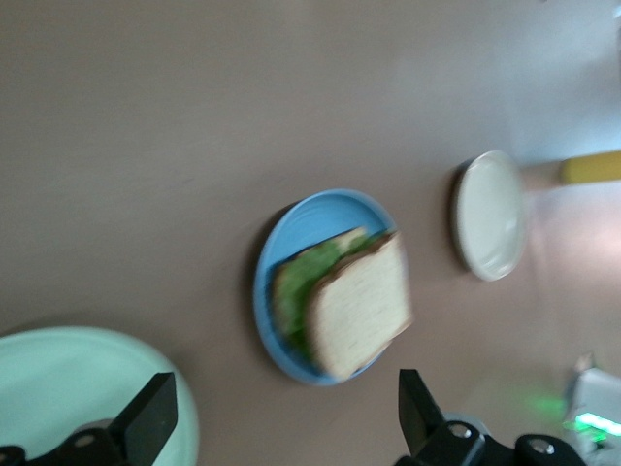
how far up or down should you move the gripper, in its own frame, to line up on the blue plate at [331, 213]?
6.7 centimeters up
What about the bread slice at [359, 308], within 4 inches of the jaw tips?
no
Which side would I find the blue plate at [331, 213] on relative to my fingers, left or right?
right
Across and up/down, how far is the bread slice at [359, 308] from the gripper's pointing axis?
5.7 centimeters to the right, then 3.0 centimeters down
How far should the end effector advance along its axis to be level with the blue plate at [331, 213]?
about 25.0 centimeters
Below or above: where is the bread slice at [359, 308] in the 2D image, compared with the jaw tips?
above
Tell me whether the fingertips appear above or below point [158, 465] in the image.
above
